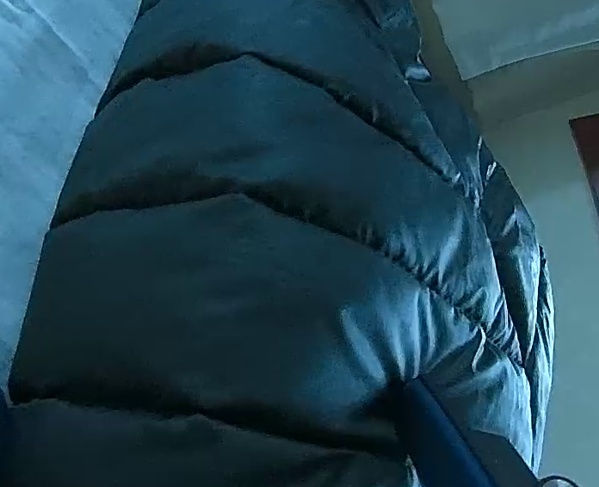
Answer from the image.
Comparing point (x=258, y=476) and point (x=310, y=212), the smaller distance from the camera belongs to point (x=258, y=476).
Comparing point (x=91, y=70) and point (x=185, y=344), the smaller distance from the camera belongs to point (x=185, y=344).
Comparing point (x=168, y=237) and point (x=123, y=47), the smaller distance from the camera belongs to point (x=168, y=237).
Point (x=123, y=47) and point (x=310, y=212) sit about 97 mm from each other.
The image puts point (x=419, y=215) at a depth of 127 mm.
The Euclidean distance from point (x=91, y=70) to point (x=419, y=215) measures 105 mm.
